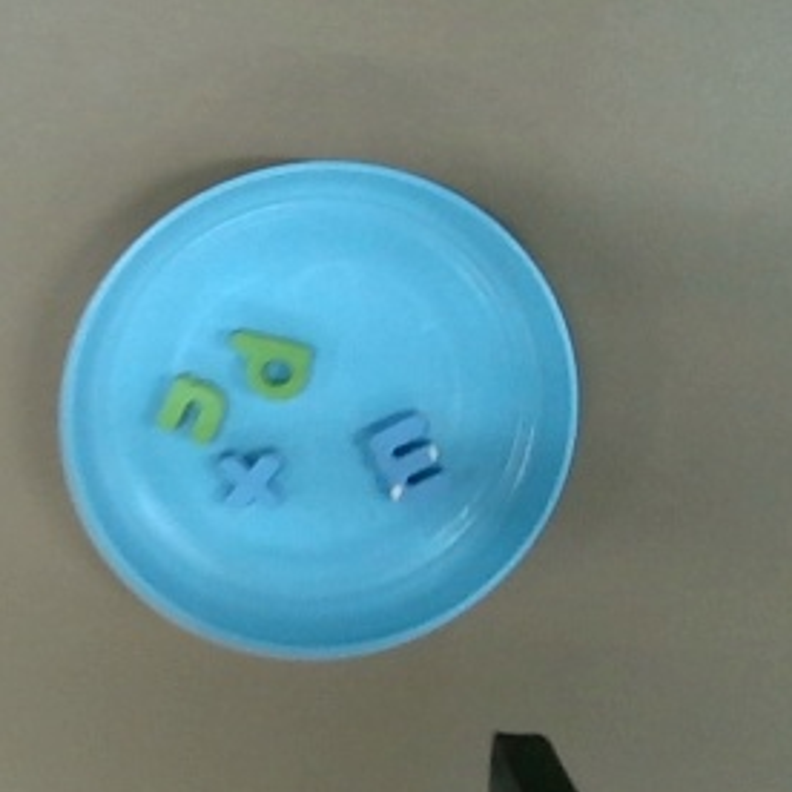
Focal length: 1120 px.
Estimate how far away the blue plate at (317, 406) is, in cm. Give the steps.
Actual size ~ 20.0 cm
Edge pixels: (61, 408), (575, 408)
Size in the image = 575 - 61 = 514 px
Depth = focal length * actual size / size in the image = 1120 * 20.0 / 514 = 43.6 cm
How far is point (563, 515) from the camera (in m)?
0.476
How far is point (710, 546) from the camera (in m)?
0.483
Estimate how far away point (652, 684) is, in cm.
49.9
